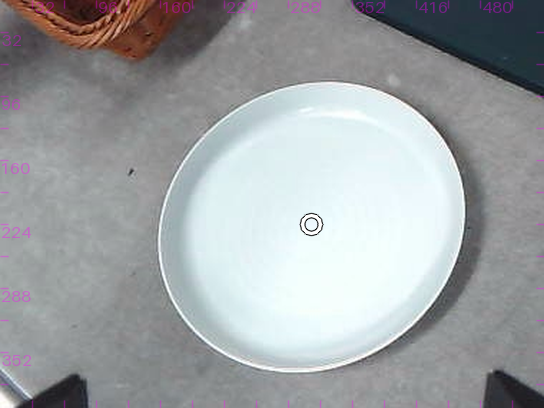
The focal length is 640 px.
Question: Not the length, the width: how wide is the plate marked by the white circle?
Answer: 186 mm

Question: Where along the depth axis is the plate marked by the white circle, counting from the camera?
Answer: 394 mm

